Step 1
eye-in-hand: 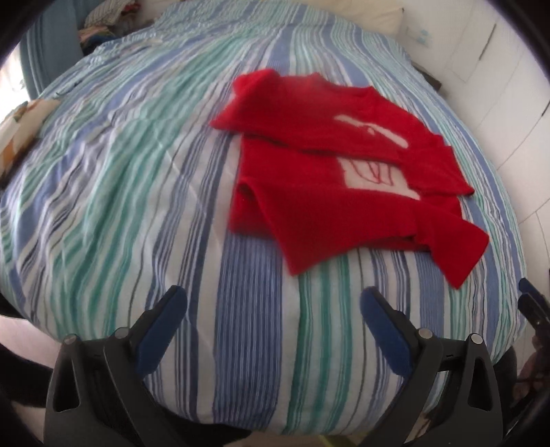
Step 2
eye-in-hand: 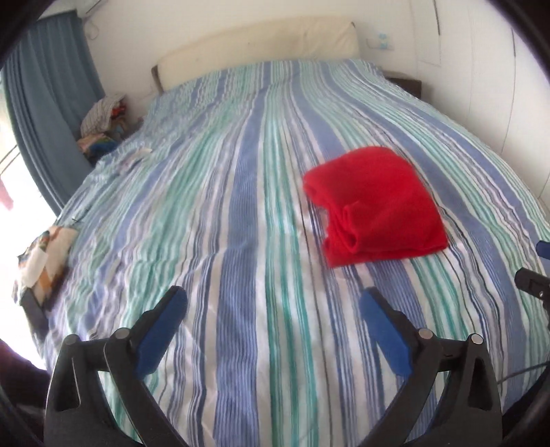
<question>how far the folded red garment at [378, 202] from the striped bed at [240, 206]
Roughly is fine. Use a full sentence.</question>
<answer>In the real scene, the folded red garment at [378, 202] and the striped bed at [240, 206] are separated by 24 cm, point to point.</answer>
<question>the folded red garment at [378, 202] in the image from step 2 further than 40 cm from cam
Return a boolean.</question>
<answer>False</answer>
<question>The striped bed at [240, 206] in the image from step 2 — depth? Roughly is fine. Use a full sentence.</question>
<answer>Judging by eye, the striped bed at [240, 206] in the image from step 2 is 38 cm from the camera.</answer>
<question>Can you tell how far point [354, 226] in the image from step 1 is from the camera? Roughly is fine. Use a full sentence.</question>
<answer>In camera coordinates, point [354, 226] in the image from step 1 has a depth of 18 cm.</answer>
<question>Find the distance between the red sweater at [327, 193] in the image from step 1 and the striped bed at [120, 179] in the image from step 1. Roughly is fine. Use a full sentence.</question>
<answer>A string stretched from the red sweater at [327, 193] in the image from step 1 to the striped bed at [120, 179] in the image from step 1 would measure 21 cm.</answer>
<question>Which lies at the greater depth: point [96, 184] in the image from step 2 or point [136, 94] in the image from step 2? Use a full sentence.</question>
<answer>Of point [96, 184] in the image from step 2 and point [136, 94] in the image from step 2, the more distant from the viewpoint is point [136, 94] in the image from step 2.</answer>
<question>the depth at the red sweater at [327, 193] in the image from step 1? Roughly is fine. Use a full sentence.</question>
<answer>Looking through the camera, the red sweater at [327, 193] in the image from step 1 is about 19 cm away.</answer>
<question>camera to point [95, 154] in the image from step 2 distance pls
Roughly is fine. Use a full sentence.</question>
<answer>The depth at point [95, 154] in the image from step 2 is 134 cm.</answer>
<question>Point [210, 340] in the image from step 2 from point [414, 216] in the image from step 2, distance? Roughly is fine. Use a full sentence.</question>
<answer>The distance of point [210, 340] in the image from step 2 from point [414, 216] in the image from step 2 is about 31 cm.</answer>
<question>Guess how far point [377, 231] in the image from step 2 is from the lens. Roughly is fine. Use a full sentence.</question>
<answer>Point [377, 231] in the image from step 2 appears at a camera distance of 24 cm.</answer>
